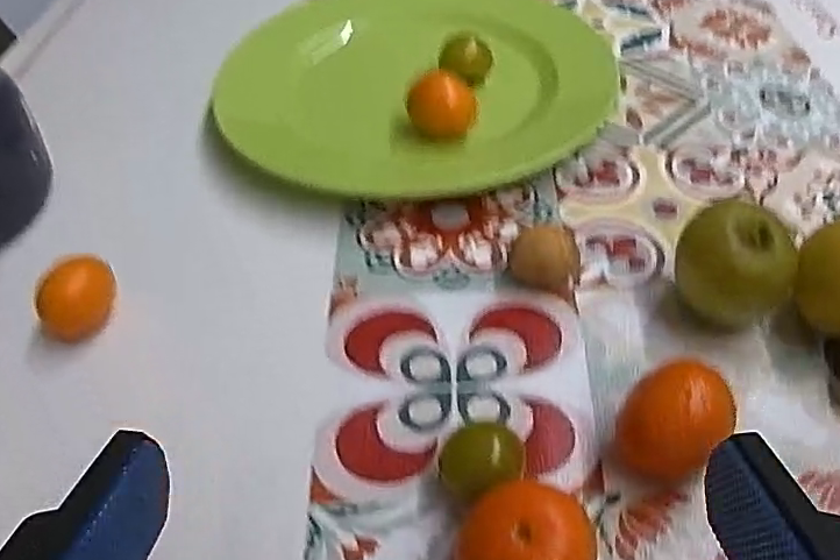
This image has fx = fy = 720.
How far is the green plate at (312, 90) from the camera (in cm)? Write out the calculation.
Real span ≈ 21.6 cm
Opposite edges: (214, 89), (618, 89)
Span in pixels = 618 - 214 = 404 px
Depth = focal length · real span / span in pixels = 720 · 21.6 / 404 = 38.5 cm
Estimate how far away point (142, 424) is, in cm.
24.9
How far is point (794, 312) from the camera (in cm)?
27.2
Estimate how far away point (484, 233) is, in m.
0.313
